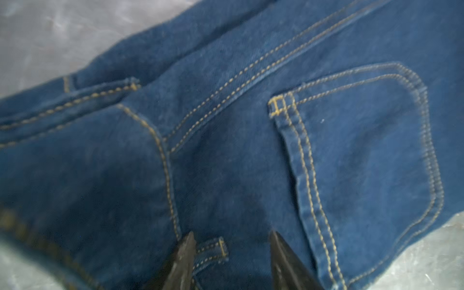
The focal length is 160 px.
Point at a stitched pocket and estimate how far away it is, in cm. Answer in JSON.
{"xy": [351, 121], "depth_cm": 11.1}
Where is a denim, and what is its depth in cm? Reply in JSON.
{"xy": [263, 116], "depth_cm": 9.8}
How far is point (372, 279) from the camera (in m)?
0.133
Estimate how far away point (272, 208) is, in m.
0.103
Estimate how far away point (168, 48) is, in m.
0.086
